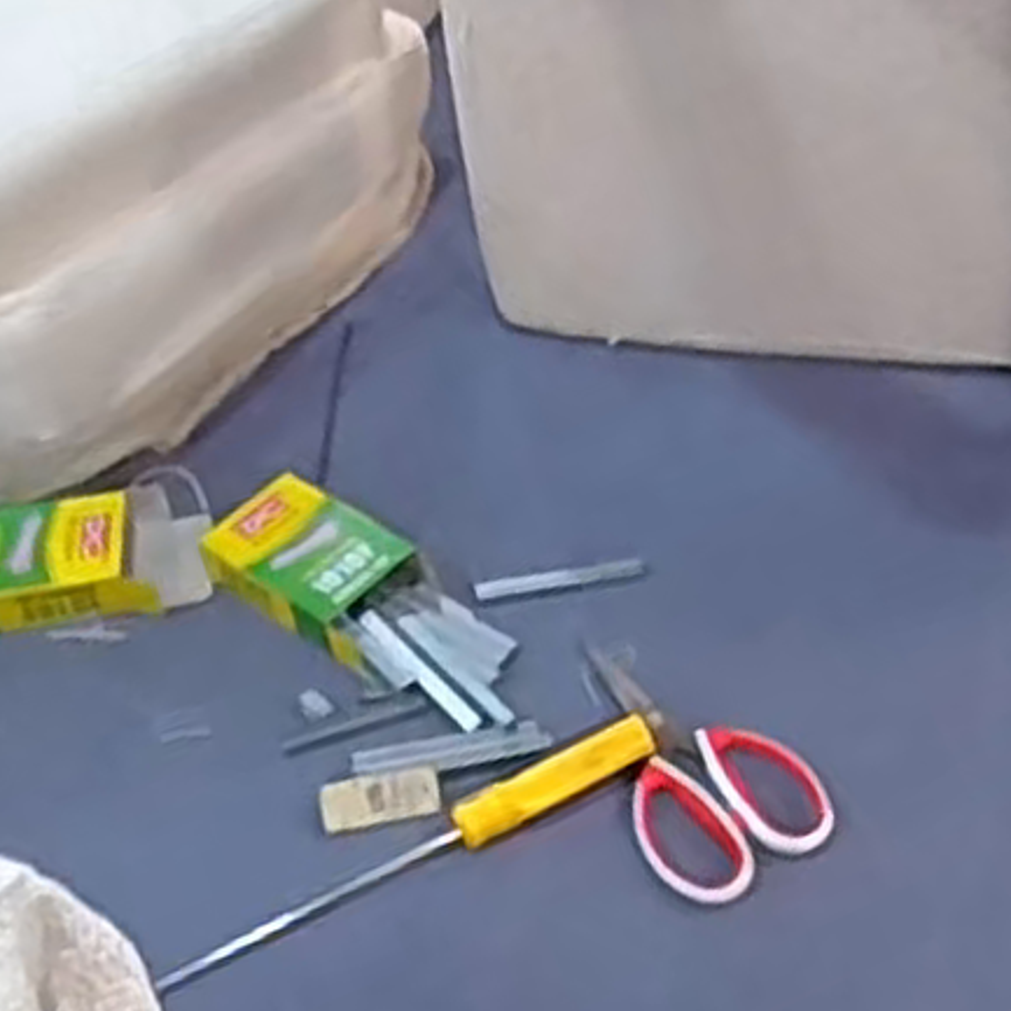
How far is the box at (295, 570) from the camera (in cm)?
98.7
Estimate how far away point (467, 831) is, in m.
0.836
